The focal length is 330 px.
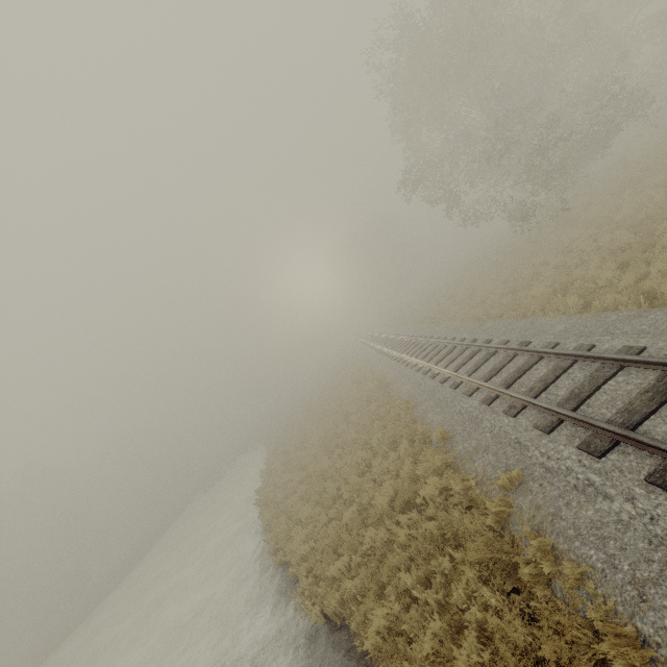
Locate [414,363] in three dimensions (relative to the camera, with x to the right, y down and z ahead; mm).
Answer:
(4295, 1579, 17734)

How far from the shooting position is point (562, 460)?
570cm

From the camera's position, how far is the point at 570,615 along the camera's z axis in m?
4.22

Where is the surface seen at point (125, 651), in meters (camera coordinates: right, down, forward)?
(-10.83, 16.59, 17.38)

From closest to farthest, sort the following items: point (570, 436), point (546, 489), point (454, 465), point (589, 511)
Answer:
point (589, 511), point (546, 489), point (570, 436), point (454, 465)

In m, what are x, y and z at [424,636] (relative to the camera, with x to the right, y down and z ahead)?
(1.47, 4.88, 5.38)

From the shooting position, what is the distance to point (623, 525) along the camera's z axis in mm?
4301

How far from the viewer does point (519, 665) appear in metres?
3.98

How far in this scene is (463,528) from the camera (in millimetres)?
6660

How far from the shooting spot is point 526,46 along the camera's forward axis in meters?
21.4

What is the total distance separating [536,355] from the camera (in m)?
9.03

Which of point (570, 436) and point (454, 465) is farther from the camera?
point (454, 465)

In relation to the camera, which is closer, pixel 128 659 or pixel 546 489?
pixel 546 489

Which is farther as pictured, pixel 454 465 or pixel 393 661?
pixel 454 465

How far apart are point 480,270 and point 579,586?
26144 millimetres

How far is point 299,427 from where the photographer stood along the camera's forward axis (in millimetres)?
29547

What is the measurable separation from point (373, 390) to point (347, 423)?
256cm

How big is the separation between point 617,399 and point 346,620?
6986 millimetres

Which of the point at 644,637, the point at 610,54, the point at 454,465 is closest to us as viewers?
the point at 644,637
